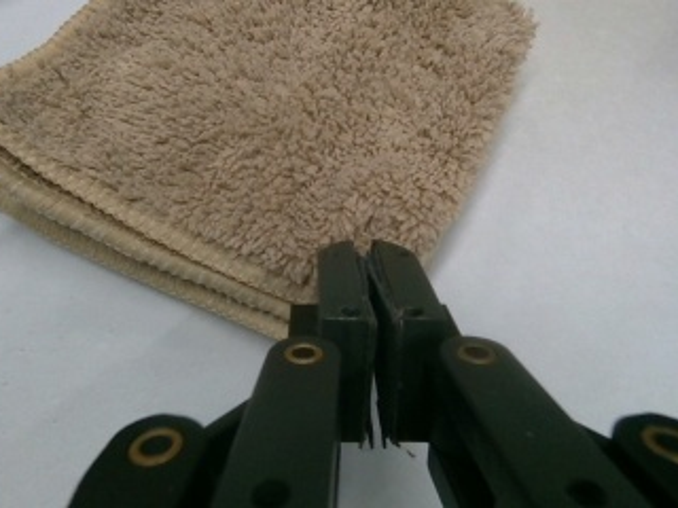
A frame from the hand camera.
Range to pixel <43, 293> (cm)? 11.5 cm
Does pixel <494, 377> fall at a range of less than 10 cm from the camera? Yes
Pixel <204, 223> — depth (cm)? 9.8 cm
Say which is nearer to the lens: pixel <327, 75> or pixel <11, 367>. Pixel <11, 367>
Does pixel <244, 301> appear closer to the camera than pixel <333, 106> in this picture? Yes
